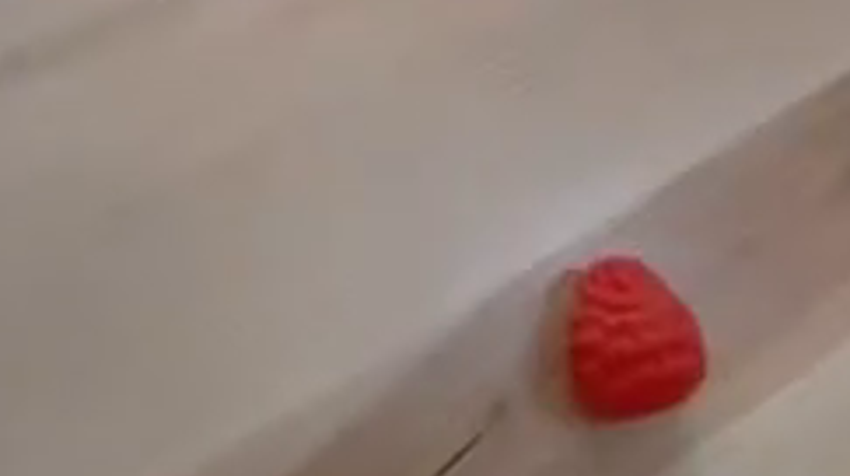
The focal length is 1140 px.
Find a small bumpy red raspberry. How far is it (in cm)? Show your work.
Position in the image: (638, 362)
Edges: (636, 260), (636, 418)
Apparent size = 418 - 260 = 158 px
Actual size ~ 2.7 cm
Distance = focal length * actual size / apparent size = 1140 * 2.7 / 158 = 19.5 cm
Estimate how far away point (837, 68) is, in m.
0.229
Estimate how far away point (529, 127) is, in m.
0.205
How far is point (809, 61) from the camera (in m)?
0.227
